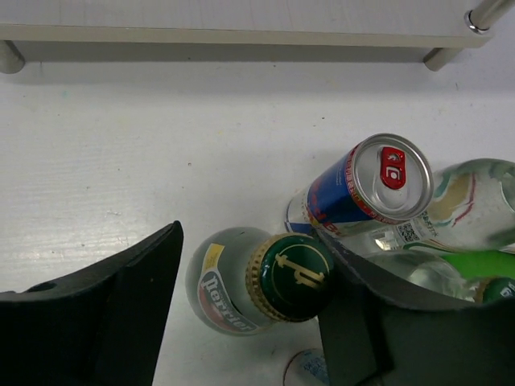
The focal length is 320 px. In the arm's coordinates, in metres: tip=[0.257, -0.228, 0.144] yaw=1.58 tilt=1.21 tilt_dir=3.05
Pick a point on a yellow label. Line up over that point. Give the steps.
Yellow label: at (215, 249)
Going straight down, the gripper lands at: (241, 234)
Error right in the image ≈ -0.011 m
Error up in the image ≈ -0.007 m
Image right, in the arm's axes = (cos(yaw), sin(yaw)) = (cos(1.58), sin(1.58)) = (-0.009, 1.000)
Image up, in the arm's axes = (-sin(yaw), cos(yaw)) = (-1.000, -0.009)
Move = error right × image right + error up × image up = -0.011 × (-0.009, 1.000) + (-0.007) × (-1.000, -0.009) = (0.007, -0.011) m
New position = tip + move = (0.257, -0.228) + (0.007, -0.011) = (0.264, -0.239) m
Length of the move = √(0.007² + (-0.011)²) = 0.013 m
Lined up already (within 0.02 m)? 0.013 < 0.02, so yes
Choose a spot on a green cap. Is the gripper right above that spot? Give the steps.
Green cap: at (288, 269)
Going straight down, the gripper lands at: (241, 234)
Error right in the image ≈ 0.003 m
Error up in the image ≈ -0.022 m
Image right, in the arm's axes = (cos(yaw), sin(yaw)) = (cos(1.58), sin(1.58)) = (-0.009, 1.000)
Image up, in the arm's axes = (-sin(yaw), cos(yaw)) = (-1.000, -0.009)
Move = error right × image right + error up × image up = 0.003 × (-0.009, 1.000) + (-0.022) × (-1.000, -0.009) = (0.022, 0.003) m
New position = tip + move = (0.257, -0.228) + (0.022, 0.003) = (0.279, -0.225) m
Length of the move = √(0.022² + 0.003²) = 0.022 m
Lined up (within 0.02 m)? 0.022 ≥ 0.02, so no
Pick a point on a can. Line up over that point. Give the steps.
Can: at (380, 185)
Going straight down, the gripper lands at: (241, 234)
Error right in the image ≈ 0.074 m
Error up in the image ≈ 0.029 m
Image right, in the arm's axes = (cos(yaw), sin(yaw)) = (cos(1.58), sin(1.58)) = (-0.009, 1.000)
Image up, in the arm's axes = (-sin(yaw), cos(yaw)) = (-1.000, -0.009)
Move = error right × image right + error up × image up = 0.074 × (-0.009, 1.000) + 0.029 × (-1.000, -0.009) = (-0.030, 0.074) m
New position = tip + move = (0.257, -0.228) + (-0.030, 0.074) = (0.227, -0.154) m
Length of the move = √((-0.030)² + 0.074²) = 0.080 m
Lined up already (within 0.02 m)? 0.080 ≥ 0.02, so no
